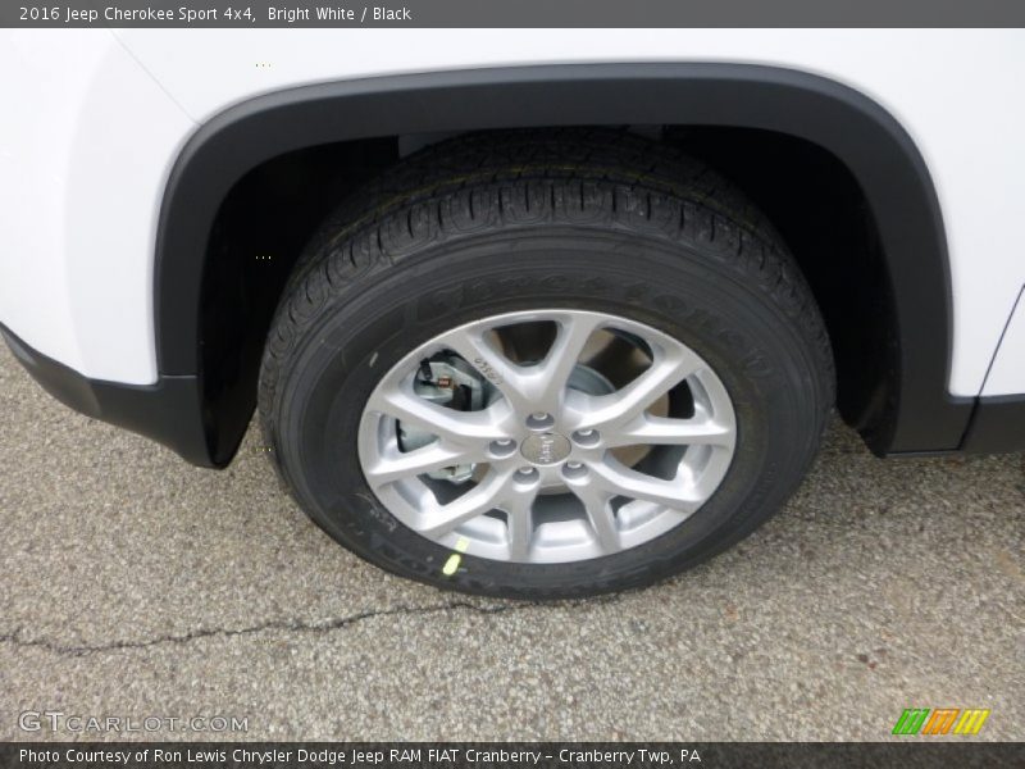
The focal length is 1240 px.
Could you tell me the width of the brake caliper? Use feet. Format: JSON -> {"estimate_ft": 0.3}
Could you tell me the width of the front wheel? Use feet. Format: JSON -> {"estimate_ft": 2.3}
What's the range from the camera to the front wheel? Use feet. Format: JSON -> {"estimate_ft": 5.1}
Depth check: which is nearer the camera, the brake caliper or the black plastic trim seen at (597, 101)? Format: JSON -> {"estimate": "black plastic trim"}
